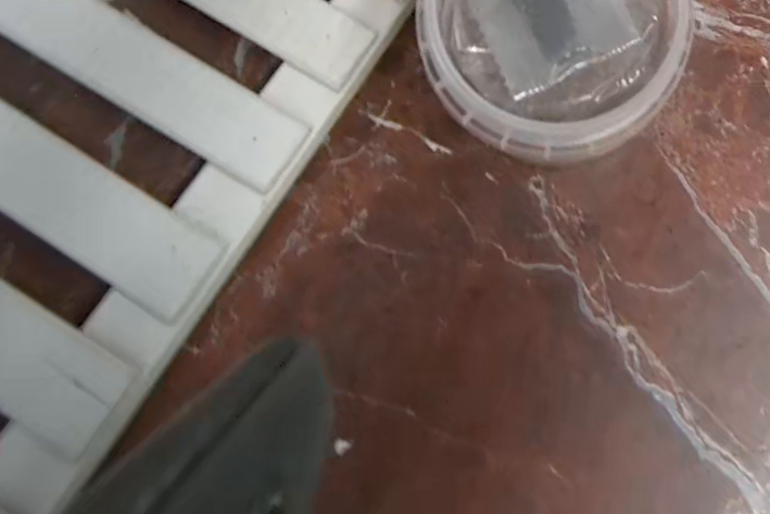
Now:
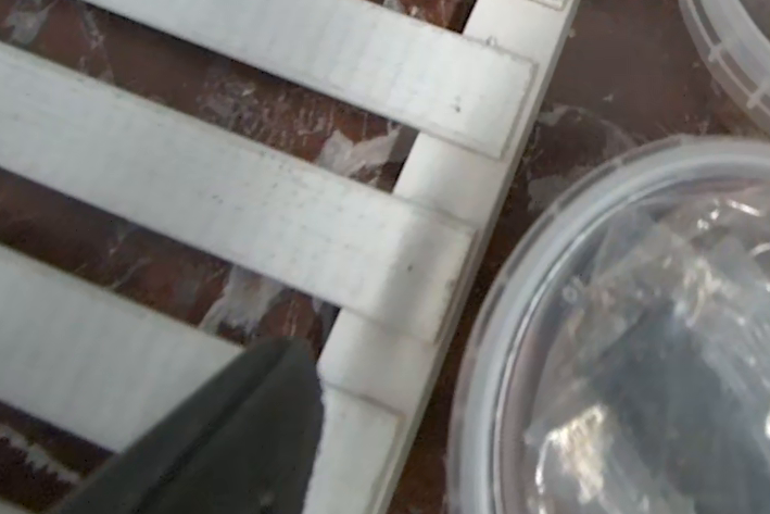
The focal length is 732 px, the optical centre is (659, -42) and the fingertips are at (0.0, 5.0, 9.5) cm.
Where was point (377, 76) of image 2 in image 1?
out of view
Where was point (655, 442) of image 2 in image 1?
[520, 2]
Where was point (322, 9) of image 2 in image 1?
out of view
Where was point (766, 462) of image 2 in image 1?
[572, 20]
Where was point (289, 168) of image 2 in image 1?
out of view
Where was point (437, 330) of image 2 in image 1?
out of view
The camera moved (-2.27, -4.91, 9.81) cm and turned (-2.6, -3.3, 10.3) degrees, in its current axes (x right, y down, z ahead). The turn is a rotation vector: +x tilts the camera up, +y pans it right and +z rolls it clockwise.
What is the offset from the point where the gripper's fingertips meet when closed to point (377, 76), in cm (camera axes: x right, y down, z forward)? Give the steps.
Match in image 1: out of view, so can't triangulate
Depth ≈ 14.7 cm
Right of the camera ≈ -5.7 cm
Down from the camera ≈ 2.2 cm
Offset = (right, down, depth) - fingertips = (-5.7, 2.2, 14.7) - (0.0, 5.0, 9.5) = (-5.7, -2.8, 5.2) cm
Between the fingers? no
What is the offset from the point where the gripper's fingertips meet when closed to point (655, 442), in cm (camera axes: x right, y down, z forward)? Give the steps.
Match in image 1: (520, 2)
Lens distortion: small
With the camera's turn undone = (520, 2) rotated by (2.6, 3.3, -10.3) degrees = (570, -11)
Shift in y = -11 - 442 = -453 px
Pixels from centre = -11 - (-42) = 31 px
Depth = (focal length × move down - pixels from centre × move ahead) / shift = (732 × (-4.91) - 31 × 9.81) / (-453) = (-3594.12 - 304.11) / (-453) = -3898.23 / (-453) = 8.6 cm
Right of the camera ≈ -0.1 cm
Down from the camera ≈ 5.3 cm
Offset = (right, down, depth) - fingertips = (-0.1, 5.3, 8.6) - (0.0, 5.0, 9.5) = (-0.1, 0.3, -0.9) cm
Between the fingers? yes
